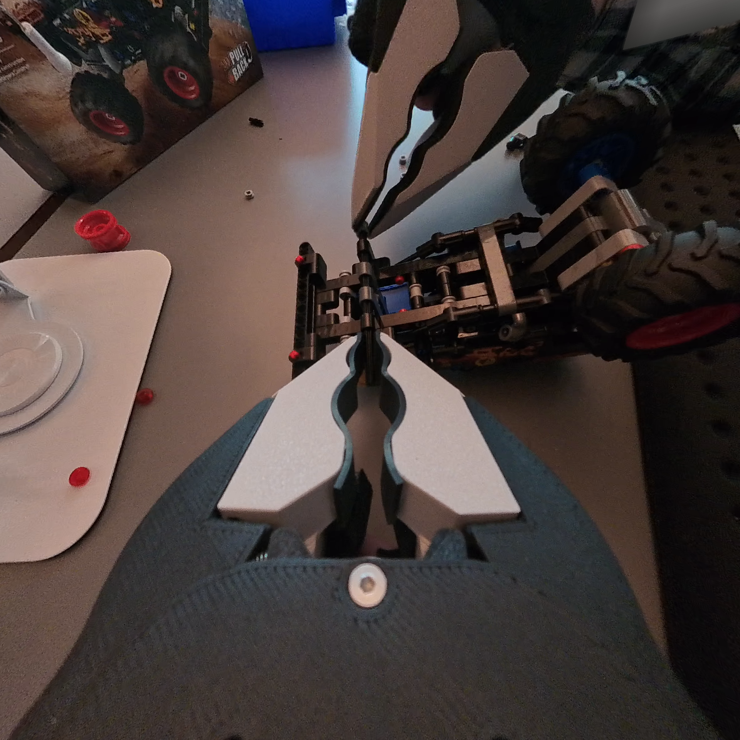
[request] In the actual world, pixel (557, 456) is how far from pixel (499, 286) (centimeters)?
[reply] Approximately 10.9 cm
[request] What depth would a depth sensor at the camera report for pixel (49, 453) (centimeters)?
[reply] Approximately 19.4 cm
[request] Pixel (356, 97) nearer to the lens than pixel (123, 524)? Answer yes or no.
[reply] No
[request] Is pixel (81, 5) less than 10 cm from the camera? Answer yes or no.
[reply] No
